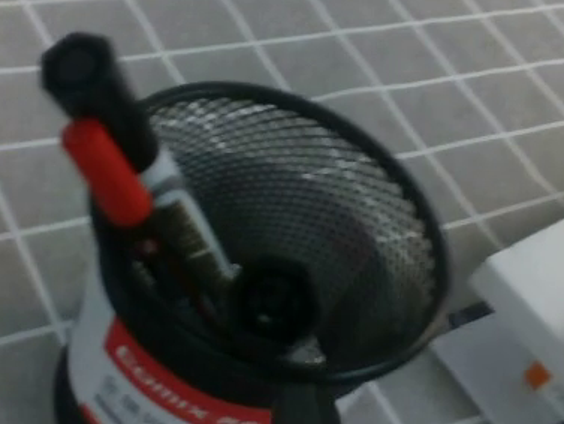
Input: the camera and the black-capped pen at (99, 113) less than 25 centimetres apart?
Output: Yep.
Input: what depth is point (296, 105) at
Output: 26.0 centimetres.
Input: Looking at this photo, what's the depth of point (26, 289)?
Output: 30.3 centimetres.
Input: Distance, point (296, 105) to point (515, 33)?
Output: 28.5 centimetres.
